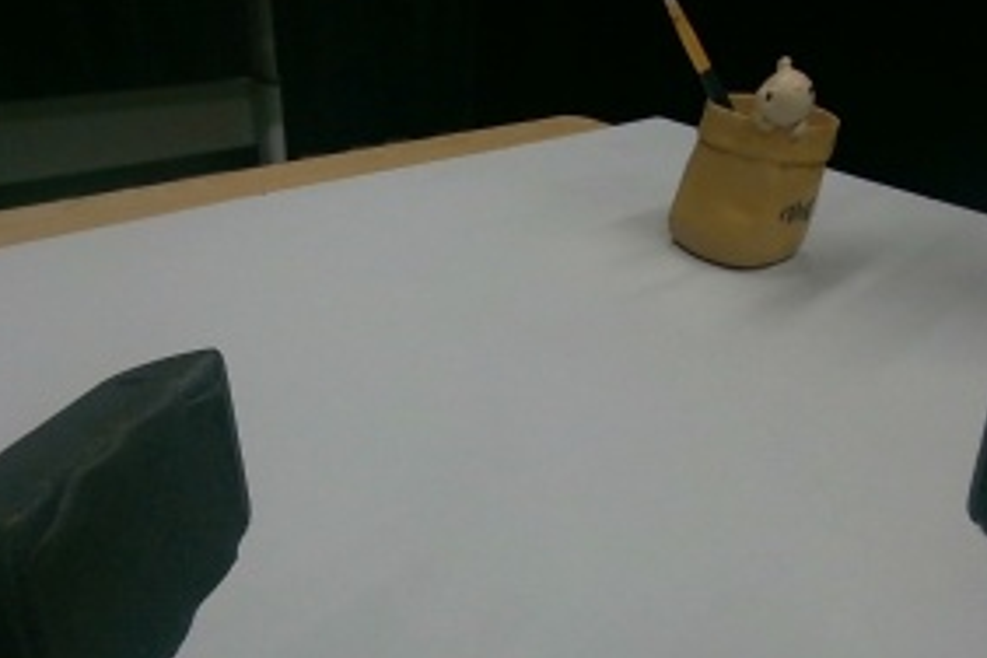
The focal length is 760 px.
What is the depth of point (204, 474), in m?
0.079
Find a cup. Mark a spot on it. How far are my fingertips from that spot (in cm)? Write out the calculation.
Where the fingertips would meet: at (590, 377), depth ≈ 10.8 cm
Cup: at (750, 201), depth ≈ 40.8 cm
Ahead = object depth − fingertip depth = 40.8 − 10.8 = 30.0 cm
Right of the fingertips ≈ 9.9 cm
Down from the fingertips ≈ -10.8 cm
Straight-line distance = √(ahead² + right² + down²) = √(30.0² + 9.9² + (-10.8)²) = 33.4 cm
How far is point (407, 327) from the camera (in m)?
0.335
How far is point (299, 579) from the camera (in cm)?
20.9
